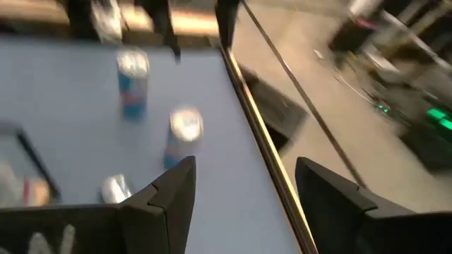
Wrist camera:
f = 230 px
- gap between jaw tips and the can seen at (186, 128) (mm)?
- 253mm
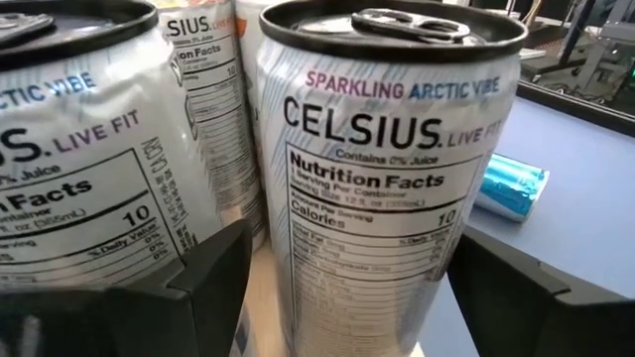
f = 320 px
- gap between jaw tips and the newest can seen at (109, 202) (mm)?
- 72mm
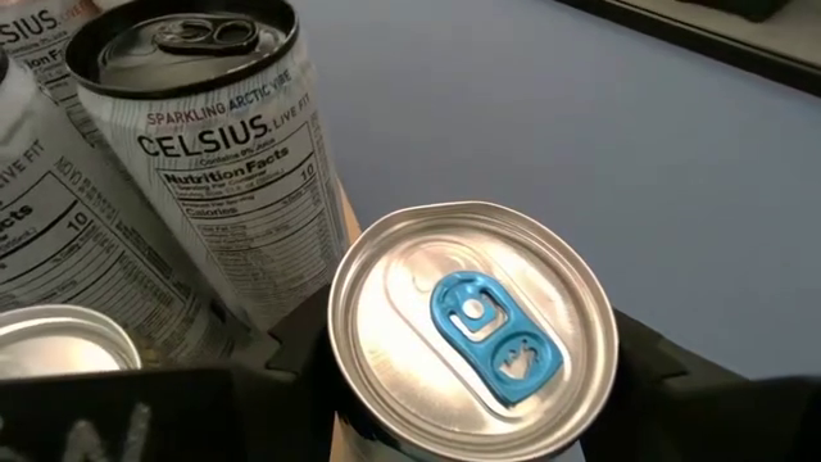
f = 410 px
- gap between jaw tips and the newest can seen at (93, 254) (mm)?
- 102mm
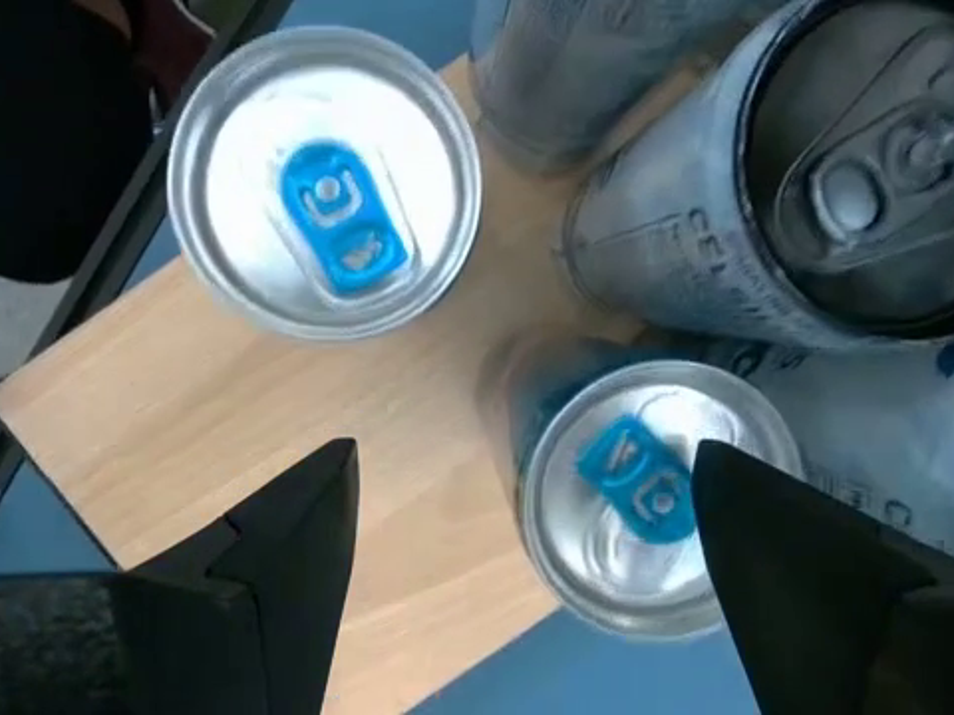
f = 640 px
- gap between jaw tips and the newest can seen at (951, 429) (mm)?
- 64mm
